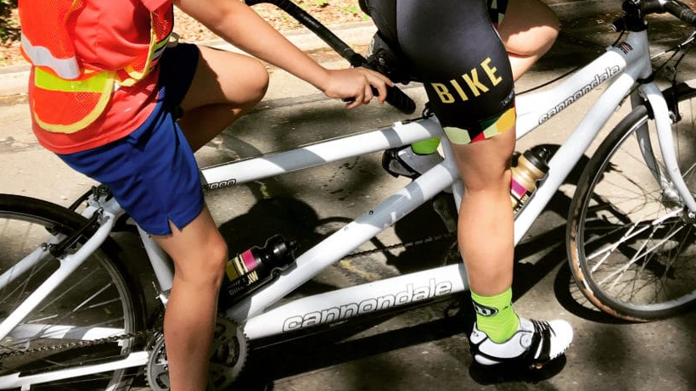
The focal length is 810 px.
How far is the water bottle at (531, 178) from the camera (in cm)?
285.0
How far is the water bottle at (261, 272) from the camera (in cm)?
251.2
